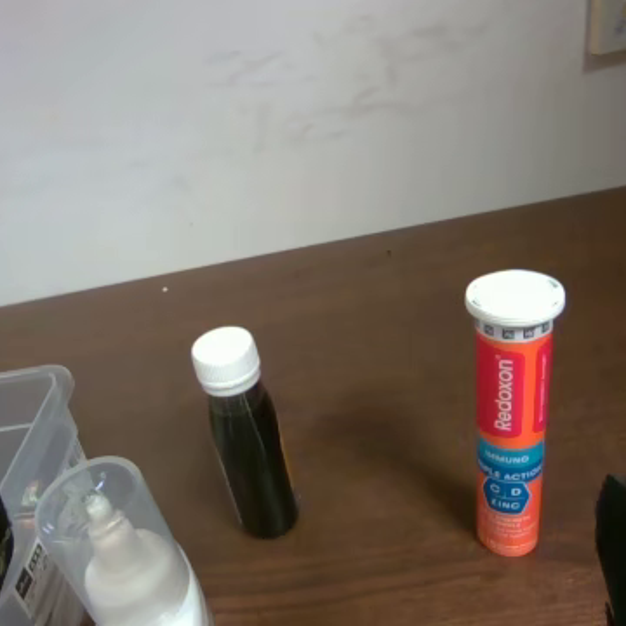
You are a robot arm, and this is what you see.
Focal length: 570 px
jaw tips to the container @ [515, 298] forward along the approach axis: 11.6 centimeters
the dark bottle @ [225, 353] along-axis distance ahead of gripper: 15.2 centimeters
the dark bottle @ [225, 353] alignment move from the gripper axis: 2.6 centimeters left and 5.2 centimeters down
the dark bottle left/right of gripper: left
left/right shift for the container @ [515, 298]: 8.4 centimeters right
